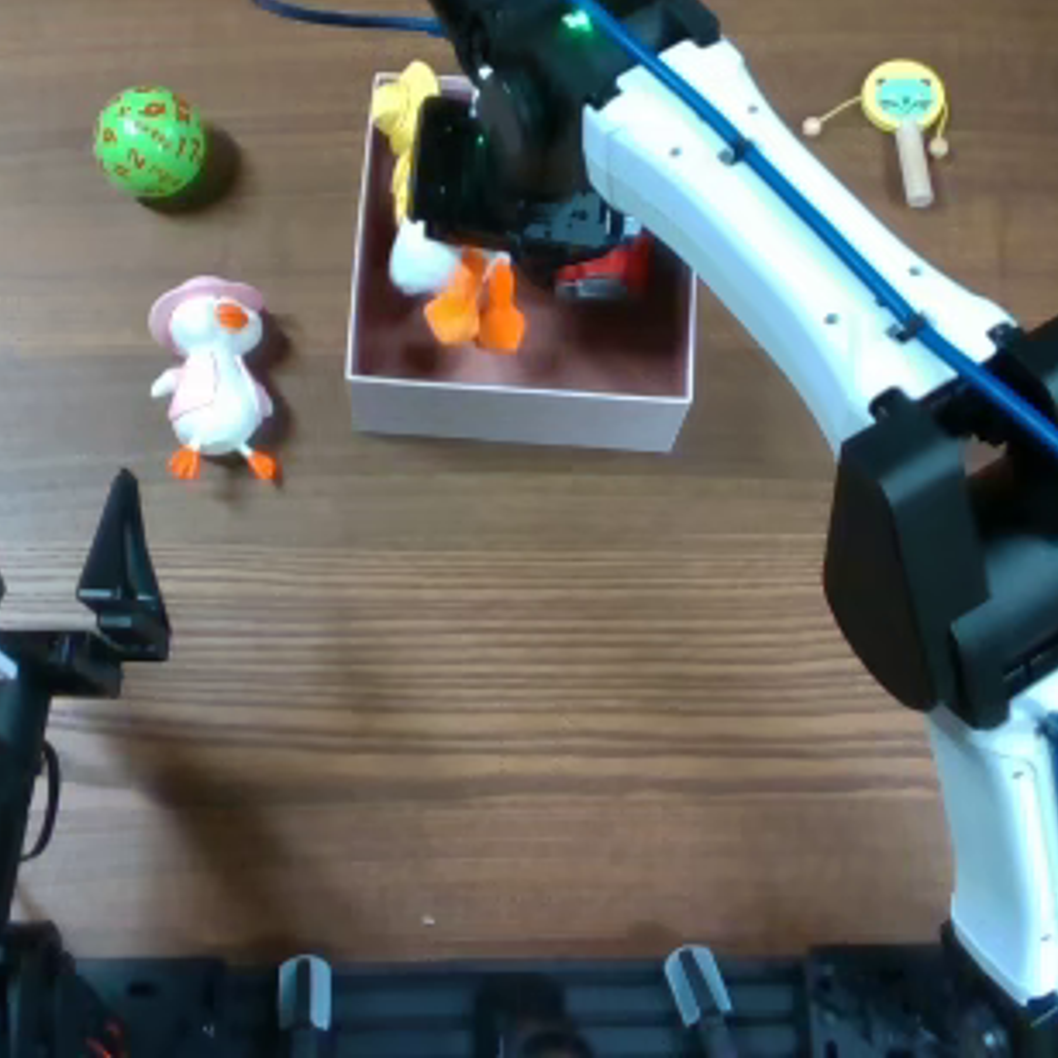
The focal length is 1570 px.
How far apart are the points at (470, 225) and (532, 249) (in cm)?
3.9
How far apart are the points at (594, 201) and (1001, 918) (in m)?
0.38
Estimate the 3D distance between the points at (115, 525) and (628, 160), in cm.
28.8
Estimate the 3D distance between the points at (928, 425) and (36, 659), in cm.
39.2
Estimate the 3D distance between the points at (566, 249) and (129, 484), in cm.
25.2
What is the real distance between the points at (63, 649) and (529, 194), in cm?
29.5
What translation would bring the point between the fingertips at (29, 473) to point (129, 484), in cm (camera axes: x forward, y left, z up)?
-1.2, -5.0, -0.5
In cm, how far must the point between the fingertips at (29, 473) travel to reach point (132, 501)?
5.5
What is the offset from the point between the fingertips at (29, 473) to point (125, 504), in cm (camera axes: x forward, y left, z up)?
-2.3, -5.1, -1.4
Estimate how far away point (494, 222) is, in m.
0.78
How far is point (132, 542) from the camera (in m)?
0.74
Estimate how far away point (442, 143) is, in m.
0.78
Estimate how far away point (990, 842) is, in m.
0.62
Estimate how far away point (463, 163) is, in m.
0.78
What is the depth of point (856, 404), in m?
0.51
